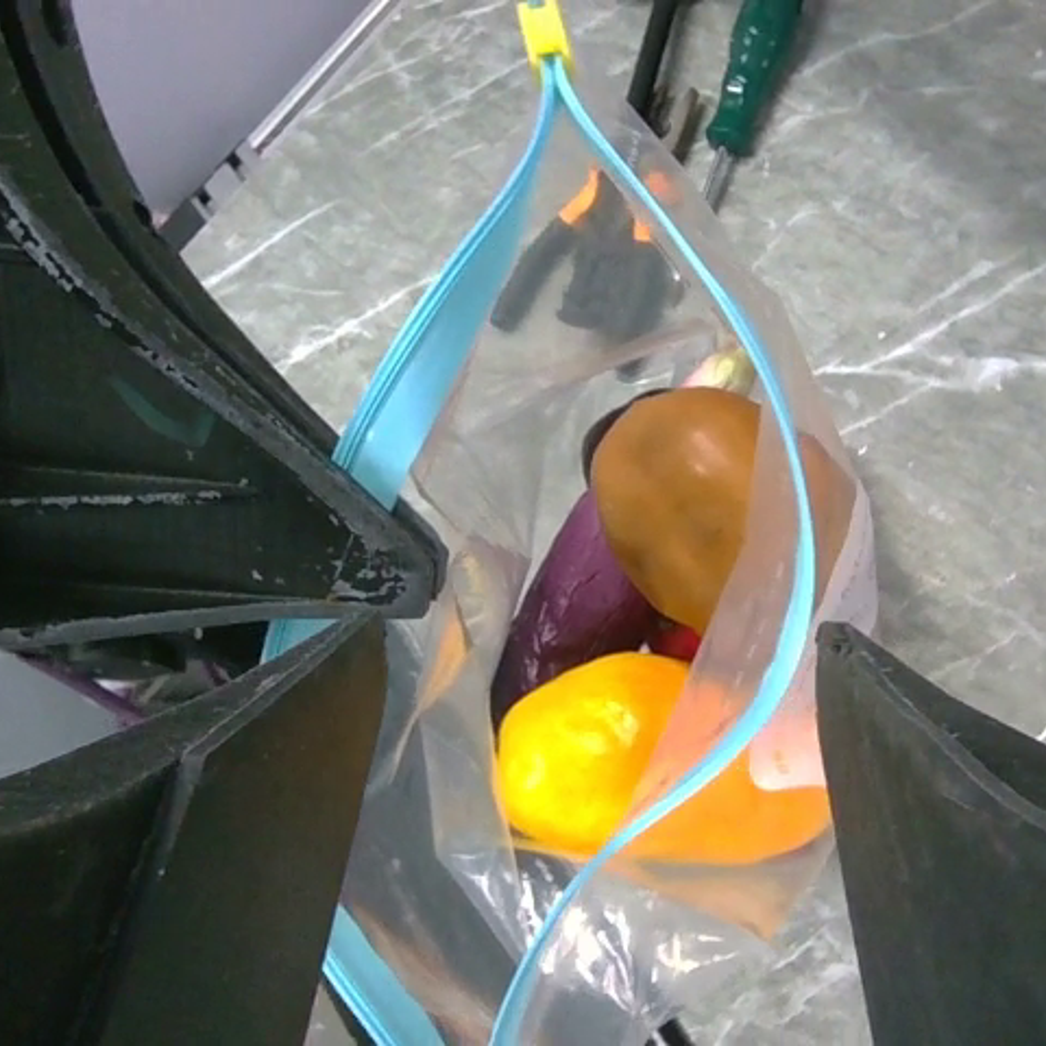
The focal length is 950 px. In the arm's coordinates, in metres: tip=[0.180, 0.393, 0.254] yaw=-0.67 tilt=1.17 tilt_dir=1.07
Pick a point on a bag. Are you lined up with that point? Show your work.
Bag: at (707, 822)
Where the gripper would land if lowered vertically: (857, 718)
Gap right in the image ≈ -0.020 m
Gap up in the image ≈ -0.034 m
Image right, in the arm's axes = (cos(yaw), sin(yaw)) = (cos(-0.67), sin(-0.67)) = (0.784, -0.621)
Image up, in the arm's axes = (-sin(yaw), cos(yaw)) = (0.621, 0.784)
Move = gap right × image right + gap up × image up = -0.020 × (0.784, -0.621) + (-0.034) × (0.621, 0.784) = (-0.037, -0.014) m
Goal = tip + move = (0.180, 0.393) + (-0.037, -0.014) = (0.143, 0.379) m
Distance to move = √((-0.037)² + (-0.014)²) = 0.040 m
Lined up (within 0.02 m)? 0.040 ≥ 0.02, so no
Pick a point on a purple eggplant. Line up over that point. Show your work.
Purple eggplant: at (585, 615)
Where the gripper would land if lowered vertically: (857, 718)
Gap right in the image ≈ -0.065 m
Gap up in the image ≈ 0.027 m
Image right, in the arm's axes = (cos(yaw), sin(yaw)) = (cos(-0.67), sin(-0.67)) = (0.784, -0.621)
Image up, in the arm's axes = (-sin(yaw), cos(yaw)) = (0.621, 0.784)
Move = gap right × image right + gap up × image up = -0.065 × (0.784, -0.621) + 0.027 × (0.621, 0.784) = (-0.034, 0.062) m
Goal = tip + move = (0.180, 0.393) + (-0.034, 0.062) = (0.146, 0.455) m
Distance to move = √((-0.034)² + 0.062²) = 0.071 m
Lined up already (within 0.02 m)? 0.071 ≥ 0.02, so no
